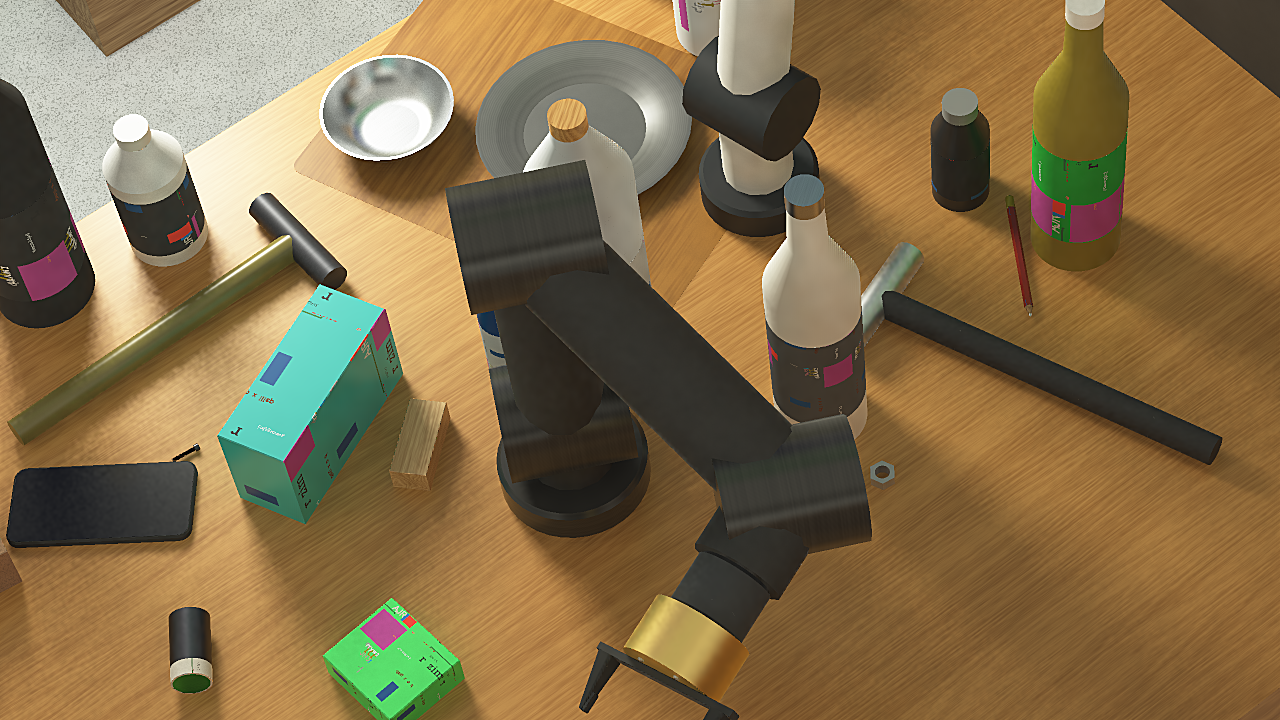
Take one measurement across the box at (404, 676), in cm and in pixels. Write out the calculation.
True span ≈ 8.7 cm
Endpoints: (356, 628), (432, 704)
Span in pixels = √((432 − 356)² + (704 − 628)²) = 107 px
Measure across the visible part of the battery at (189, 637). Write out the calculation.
True span ≈ 6.8 cm
Endpoints: (189, 607), (191, 693)
Span in pixels = √((191 − 189)² + (693 − 607)²) = 86 px
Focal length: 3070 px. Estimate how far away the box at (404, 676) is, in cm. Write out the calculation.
Distance from the camera = focal length × true span / span in pixels = 3070 × 8.7 / 107 = 249.6 cm
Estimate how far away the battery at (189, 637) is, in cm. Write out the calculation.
Distance from the camera = focal length × true span / span in pixels = 3070 × 6.8 / 86 = 242.7 cm
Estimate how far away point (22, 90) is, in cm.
401.5
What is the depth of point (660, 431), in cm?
219.7
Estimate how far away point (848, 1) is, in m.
2.778
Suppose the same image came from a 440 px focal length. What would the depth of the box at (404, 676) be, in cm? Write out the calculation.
Distance from the camera = focal length × true span / span in pixels = 440 × 8.7 / 107 = 35.8 cm
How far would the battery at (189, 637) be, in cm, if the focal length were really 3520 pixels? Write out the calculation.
Distance from the camera = focal length × true span / span in pixels = 3520 × 6.8 / 86 = 278.3 cm
